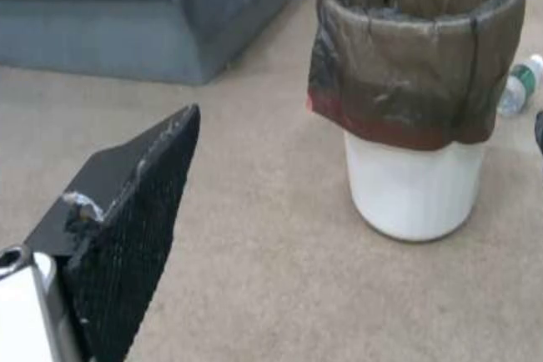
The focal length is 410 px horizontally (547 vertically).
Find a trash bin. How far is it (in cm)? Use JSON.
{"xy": [420, 27], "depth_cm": 43.4}
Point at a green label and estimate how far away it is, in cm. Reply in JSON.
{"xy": [526, 72], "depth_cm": 79.5}
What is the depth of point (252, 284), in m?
0.551
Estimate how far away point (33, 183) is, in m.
0.764
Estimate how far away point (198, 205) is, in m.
0.681
